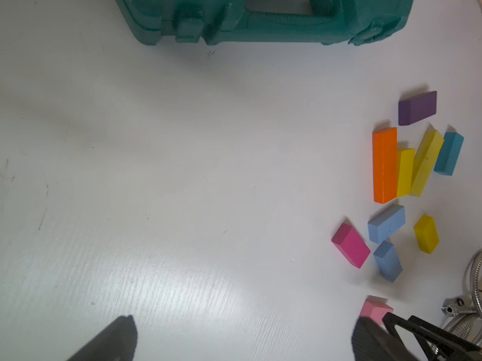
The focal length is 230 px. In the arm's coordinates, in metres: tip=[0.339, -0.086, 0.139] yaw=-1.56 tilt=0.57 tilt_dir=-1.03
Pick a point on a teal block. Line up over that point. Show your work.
Teal block: pixel (449, 153)
Spot straight below the gripper: (178, 236)
Gap right in the picture: about 0.412 m
Gap up in the picture: about 0.069 m
Picture right, in the arm's axes = (cos(yaw), sin(yaw)) = (cos(-1.56), sin(-1.56)) = (0.011, -1.000)
Picture up, in the arm's axes = (-sin(yaw), cos(yaw)) = (1.000, 0.011)
Move = gap right * picture right + gap up * picture up = 0.412 * (0.011, -1.000) + 0.069 * (1.000, 0.011) = (0.074, -0.411) m
Goal = tip + move = (0.339, -0.086) + (0.074, -0.411) = (0.413, -0.497) m
Distance to move = sqrt(0.074^2 + (-0.411)^2) = 0.418 m
Lined up before moving (within 0.02 m)? 0.418 >= 0.02, so no
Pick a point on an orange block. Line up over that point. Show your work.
Orange block: pixel (384, 169)
Spot straight below the gripper: (178, 236)
Gap right in the picture: about 0.256 m
Gap up in the picture: about 0.050 m
Picture right, in the arm's axes = (cos(yaw), sin(yaw)) = (cos(-1.56), sin(-1.56)) = (0.011, -1.000)
Picture up, in the arm's axes = (-sin(yaw), cos(yaw)) = (1.000, 0.011)
Move = gap right * picture right + gap up * picture up = 0.256 * (0.011, -1.000) + 0.050 * (1.000, 0.011) = (0.053, -0.255) m
Goal = tip + move = (0.339, -0.086) + (0.053, -0.255) = (0.392, -0.341) m
Distance to move = sqrt(0.053^2 + (-0.255)^2) = 0.260 m
Lined up before moving (within 0.02 m)? 0.260 >= 0.02, so no
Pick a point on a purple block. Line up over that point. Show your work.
Purple block: pixel (417, 108)
Spot straight below the gripper: (178, 236)
Gap right in the picture: about 0.306 m
Gap up in the picture: about 0.123 m
Picture right, in the arm's axes = (cos(yaw), sin(yaw)) = (cos(-1.56), sin(-1.56)) = (0.011, -1.000)
Picture up, in the arm's axes = (-sin(yaw), cos(yaw)) = (1.000, 0.011)
Move = gap right * picture right + gap up * picture up = 0.306 * (0.011, -1.000) + 0.123 * (1.000, 0.011) = (0.126, -0.305) m
Goal = tip + move = (0.339, -0.086) + (0.126, -0.305) = (0.465, -0.391) m
Distance to move = sqrt(0.126^2 + (-0.305)^2) = 0.330 m
Lined up before moving (within 0.02 m)? 0.330 >= 0.02, so no
